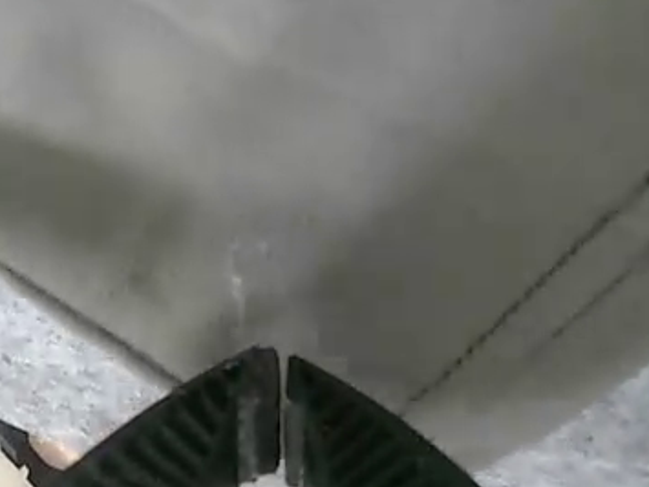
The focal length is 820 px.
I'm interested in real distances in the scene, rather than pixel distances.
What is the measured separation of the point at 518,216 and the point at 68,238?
86 mm

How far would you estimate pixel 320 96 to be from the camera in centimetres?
11.3

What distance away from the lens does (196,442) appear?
110mm

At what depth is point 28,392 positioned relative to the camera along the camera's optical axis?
0.21m

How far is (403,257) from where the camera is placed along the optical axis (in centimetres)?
12.9

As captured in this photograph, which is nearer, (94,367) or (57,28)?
(57,28)

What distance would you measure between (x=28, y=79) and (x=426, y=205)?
67mm

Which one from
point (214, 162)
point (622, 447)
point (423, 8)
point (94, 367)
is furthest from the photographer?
point (94, 367)

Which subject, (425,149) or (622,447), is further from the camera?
(622,447)

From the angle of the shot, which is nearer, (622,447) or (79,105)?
(79,105)

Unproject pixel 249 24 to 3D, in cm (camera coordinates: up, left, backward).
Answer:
(3.0, 1.0, -11.3)

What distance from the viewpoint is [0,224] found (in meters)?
0.16

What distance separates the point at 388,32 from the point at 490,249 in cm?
3.7

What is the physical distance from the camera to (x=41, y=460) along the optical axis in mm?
240

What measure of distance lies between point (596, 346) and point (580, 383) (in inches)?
0.41

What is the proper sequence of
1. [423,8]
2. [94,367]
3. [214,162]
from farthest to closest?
[94,367] → [214,162] → [423,8]

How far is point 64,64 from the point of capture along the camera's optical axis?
12.9 cm

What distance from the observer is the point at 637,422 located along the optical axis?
0.494 ft

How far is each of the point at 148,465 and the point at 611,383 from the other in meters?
0.08

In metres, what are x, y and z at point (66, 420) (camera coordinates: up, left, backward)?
(-0.045, 0.066, -0.213)

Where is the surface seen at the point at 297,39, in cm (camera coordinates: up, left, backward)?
(2.8, 0.4, -11.3)

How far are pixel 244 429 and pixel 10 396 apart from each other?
0.12 metres

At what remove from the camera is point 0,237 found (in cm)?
16.3
